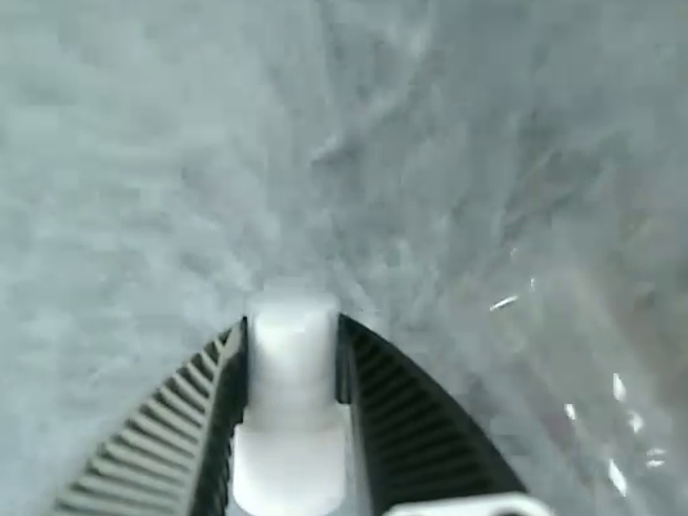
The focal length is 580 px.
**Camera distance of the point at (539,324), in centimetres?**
16.2 cm

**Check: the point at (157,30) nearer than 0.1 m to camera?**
no

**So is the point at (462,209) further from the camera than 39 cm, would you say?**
no

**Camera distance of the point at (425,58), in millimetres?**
152 mm

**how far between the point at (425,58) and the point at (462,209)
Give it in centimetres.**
4.0 cm

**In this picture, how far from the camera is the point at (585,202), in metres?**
0.157 m

